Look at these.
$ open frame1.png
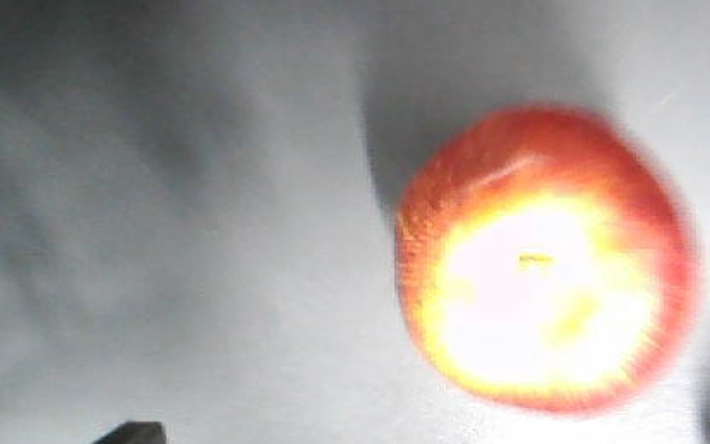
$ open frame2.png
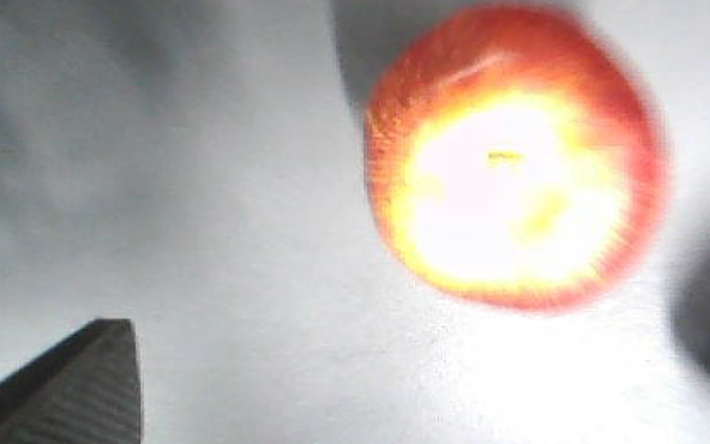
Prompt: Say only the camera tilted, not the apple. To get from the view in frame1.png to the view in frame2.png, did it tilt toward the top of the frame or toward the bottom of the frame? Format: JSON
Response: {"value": "toward the bottom of the frame"}

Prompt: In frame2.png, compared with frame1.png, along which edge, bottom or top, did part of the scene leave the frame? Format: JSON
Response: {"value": "top"}

